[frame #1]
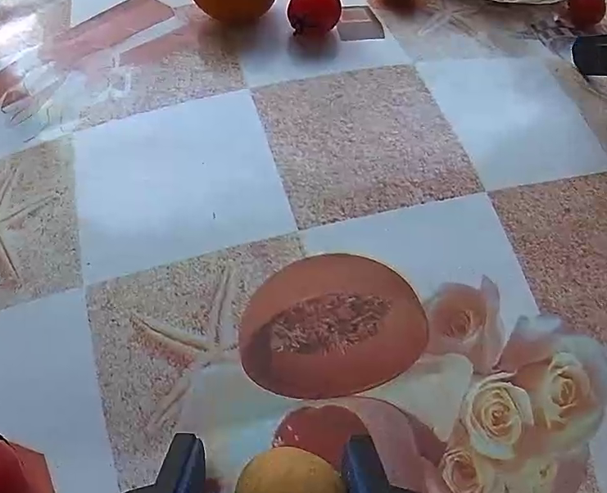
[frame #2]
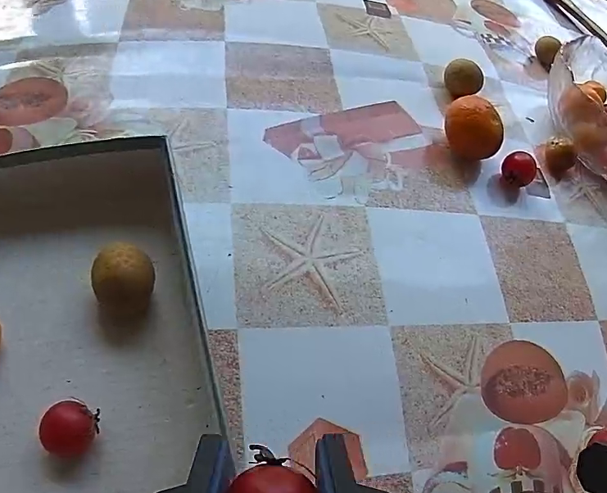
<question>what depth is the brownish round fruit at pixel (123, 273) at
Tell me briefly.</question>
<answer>The depth is 17.7 cm.</answer>
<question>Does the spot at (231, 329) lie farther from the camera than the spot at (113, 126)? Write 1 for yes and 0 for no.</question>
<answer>0</answer>
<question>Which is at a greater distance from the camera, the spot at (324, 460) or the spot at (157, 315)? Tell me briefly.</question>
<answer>Probably the spot at (157, 315).</answer>
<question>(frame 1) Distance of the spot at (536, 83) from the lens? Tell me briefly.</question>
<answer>The spot at (536, 83) sits about 19.3 cm away.</answer>
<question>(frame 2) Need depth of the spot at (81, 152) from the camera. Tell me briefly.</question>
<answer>Approximately 19.7 cm.</answer>
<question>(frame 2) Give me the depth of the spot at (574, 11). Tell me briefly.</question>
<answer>It's about 43.9 cm away.</answer>
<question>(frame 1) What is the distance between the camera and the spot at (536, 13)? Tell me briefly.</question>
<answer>It's about 22.1 cm away.</answer>
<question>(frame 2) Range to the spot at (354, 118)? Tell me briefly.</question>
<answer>I'd estimate 28.3 cm.</answer>
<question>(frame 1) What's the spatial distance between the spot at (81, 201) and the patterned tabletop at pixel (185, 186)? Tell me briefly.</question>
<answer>The distance is about 3.5 cm.</answer>
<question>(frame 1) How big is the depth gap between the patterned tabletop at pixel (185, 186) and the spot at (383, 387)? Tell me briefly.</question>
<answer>My estimate is 2.7 cm.</answer>
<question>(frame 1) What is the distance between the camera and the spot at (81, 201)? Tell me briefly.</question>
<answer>The spot at (81, 201) sits about 15.4 cm away.</answer>
